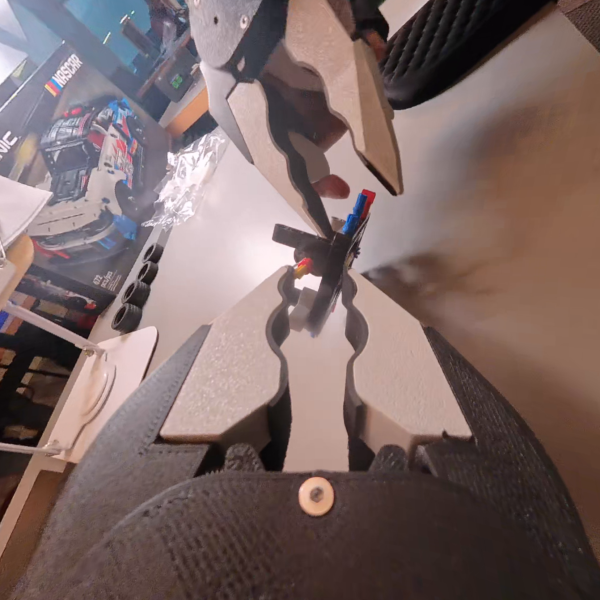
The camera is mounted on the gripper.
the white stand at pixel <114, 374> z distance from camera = 417 millimeters.
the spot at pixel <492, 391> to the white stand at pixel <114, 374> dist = 464 millimeters.
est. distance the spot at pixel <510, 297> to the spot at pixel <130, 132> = 733 millimeters.
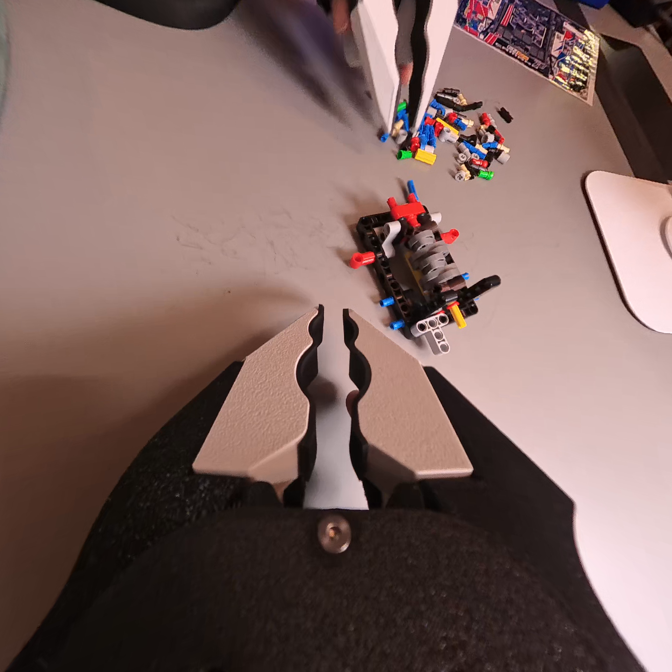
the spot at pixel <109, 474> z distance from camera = 128 millimeters.
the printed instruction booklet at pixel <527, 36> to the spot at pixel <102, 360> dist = 548 millimeters.
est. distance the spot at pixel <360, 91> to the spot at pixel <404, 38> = 55 millimeters.
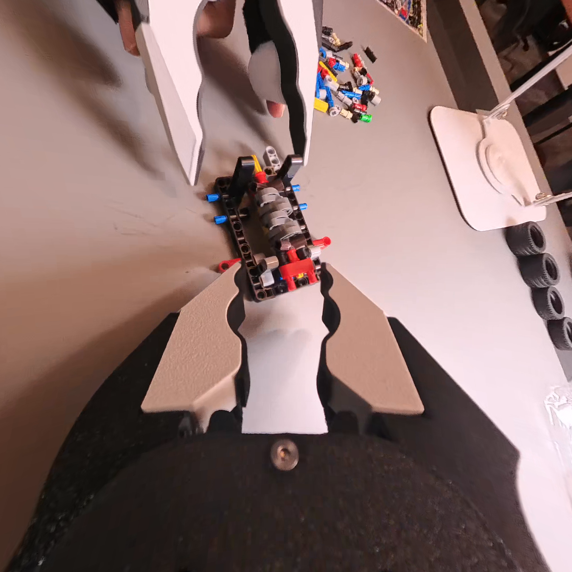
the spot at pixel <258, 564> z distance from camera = 37 millimeters.
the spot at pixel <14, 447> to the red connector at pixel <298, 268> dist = 158 millimeters.
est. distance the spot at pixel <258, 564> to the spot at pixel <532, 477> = 359 millimeters.
